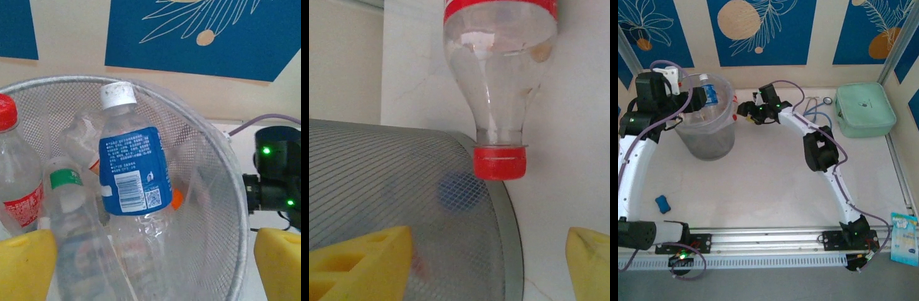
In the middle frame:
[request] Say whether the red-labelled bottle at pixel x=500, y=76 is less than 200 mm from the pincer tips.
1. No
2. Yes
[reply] 2
